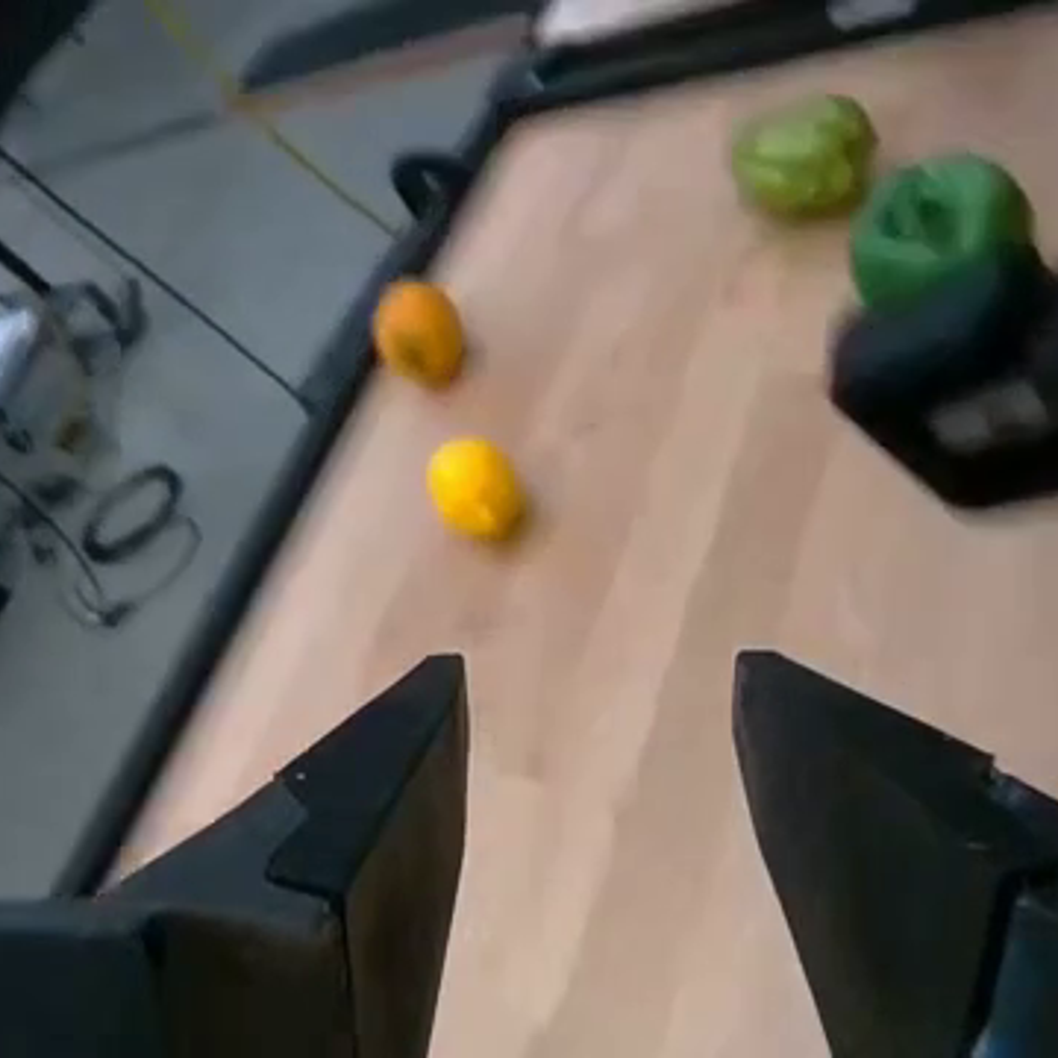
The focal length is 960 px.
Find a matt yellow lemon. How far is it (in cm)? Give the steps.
Position in the image: (474, 483)
Endpoints: (451, 442), (499, 539)
Span in the image = sqrt((499 - 451)**2 + (539 - 442)**2) = 108 px
Real span ~ 6.3 cm
Depth = focal length * real span / span in the image = 960 * 6.3 / 108 = 56.0 cm
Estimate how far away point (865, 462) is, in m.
0.468
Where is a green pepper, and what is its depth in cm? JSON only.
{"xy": [944, 216], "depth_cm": 43.1}
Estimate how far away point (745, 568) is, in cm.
46.9
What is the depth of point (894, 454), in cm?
20.1
